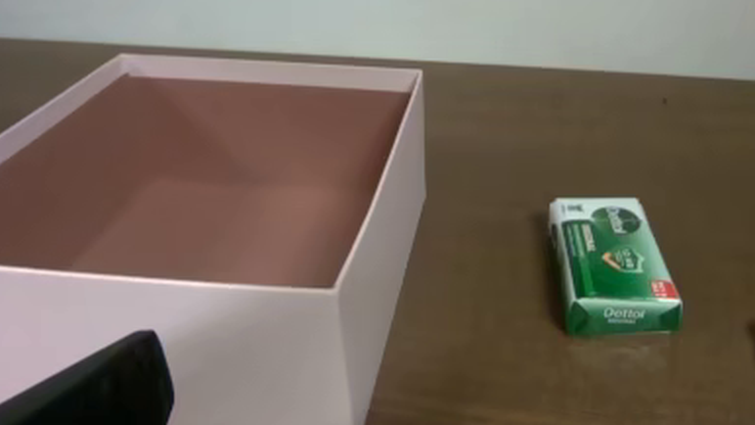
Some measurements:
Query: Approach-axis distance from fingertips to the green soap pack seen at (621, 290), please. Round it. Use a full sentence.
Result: The approach depth from the fingertips to the green soap pack seen at (621, 290) is about 18 centimeters.
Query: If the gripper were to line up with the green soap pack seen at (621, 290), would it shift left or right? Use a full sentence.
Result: Relative to my fingers, the green soap pack seen at (621, 290) is on my right.
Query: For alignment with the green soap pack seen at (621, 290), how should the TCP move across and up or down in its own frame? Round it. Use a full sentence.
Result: The sideways and vertical offset from the gripper's axis to the green soap pack seen at (621, 290) is 7 centimeters to the right and 13 centimeters down.
